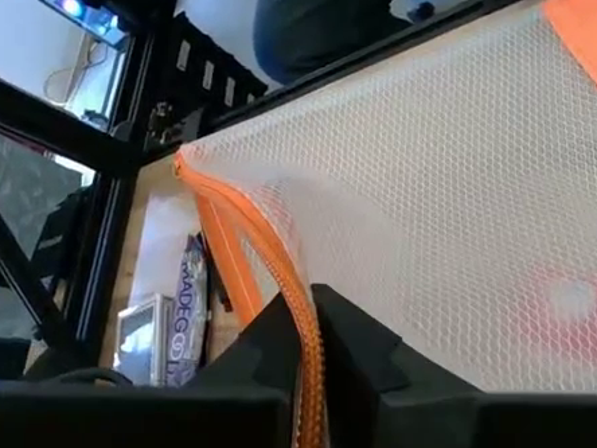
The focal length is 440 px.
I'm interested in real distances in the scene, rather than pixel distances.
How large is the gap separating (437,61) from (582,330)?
194 mm

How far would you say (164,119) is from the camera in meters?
0.543

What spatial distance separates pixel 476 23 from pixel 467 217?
0.136 metres

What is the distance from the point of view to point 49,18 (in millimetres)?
2344

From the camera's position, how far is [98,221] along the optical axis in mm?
487

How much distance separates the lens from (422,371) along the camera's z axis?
0.064 metres

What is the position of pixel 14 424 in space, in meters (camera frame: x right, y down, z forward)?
(-0.023, 0.016, 0.033)

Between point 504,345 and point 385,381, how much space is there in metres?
0.199

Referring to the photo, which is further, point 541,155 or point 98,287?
point 98,287

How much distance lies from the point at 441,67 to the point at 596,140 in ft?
0.365

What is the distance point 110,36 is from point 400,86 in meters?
2.507

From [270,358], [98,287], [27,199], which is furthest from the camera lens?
[27,199]

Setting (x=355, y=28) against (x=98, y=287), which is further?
(x=355, y=28)

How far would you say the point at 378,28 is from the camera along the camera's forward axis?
662mm

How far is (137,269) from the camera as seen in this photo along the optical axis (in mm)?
434

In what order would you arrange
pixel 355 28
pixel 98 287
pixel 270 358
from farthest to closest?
1. pixel 355 28
2. pixel 98 287
3. pixel 270 358

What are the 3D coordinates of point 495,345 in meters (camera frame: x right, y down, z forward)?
(0.103, 0.063, 0.234)

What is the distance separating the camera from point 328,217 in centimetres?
32.1

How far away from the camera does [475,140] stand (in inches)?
10.96

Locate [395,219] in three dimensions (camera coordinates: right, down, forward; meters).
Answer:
(0.064, -0.003, 0.294)

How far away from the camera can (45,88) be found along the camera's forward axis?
2395 mm

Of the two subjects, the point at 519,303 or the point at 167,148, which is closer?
the point at 519,303

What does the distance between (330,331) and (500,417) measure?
0.046 meters
